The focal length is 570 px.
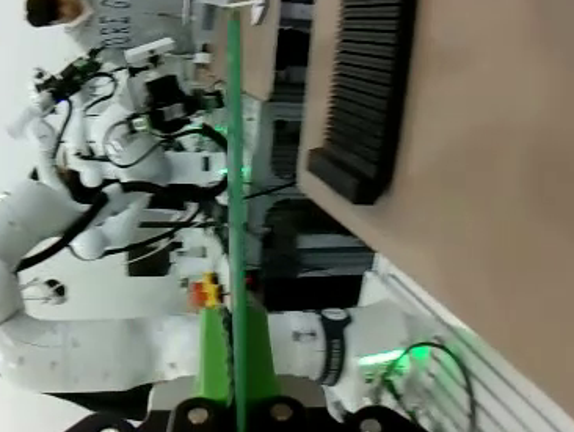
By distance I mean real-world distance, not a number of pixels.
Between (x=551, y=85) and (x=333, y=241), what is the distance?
6.345ft

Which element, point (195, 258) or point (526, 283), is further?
point (195, 258)

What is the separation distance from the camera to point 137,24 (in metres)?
2.64

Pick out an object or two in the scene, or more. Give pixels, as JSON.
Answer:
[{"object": "PCB", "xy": [231, 189]}]

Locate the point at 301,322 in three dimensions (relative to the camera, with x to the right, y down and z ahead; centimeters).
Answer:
(2.5, 16.9, 88.9)

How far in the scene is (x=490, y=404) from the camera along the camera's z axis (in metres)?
0.71

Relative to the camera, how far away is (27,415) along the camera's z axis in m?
3.23

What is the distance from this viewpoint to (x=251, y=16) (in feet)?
6.23

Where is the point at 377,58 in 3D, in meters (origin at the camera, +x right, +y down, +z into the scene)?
(0.114, -0.191, 0.674)

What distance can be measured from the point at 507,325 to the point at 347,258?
190.9 cm

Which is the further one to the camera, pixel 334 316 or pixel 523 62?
pixel 334 316

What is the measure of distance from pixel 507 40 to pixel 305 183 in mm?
539

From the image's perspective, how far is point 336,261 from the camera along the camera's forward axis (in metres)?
2.38

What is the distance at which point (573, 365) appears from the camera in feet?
1.31

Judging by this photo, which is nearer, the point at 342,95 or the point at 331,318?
the point at 342,95

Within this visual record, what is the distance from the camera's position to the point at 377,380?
870 mm

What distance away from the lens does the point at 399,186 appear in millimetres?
672

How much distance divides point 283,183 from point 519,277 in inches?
59.37
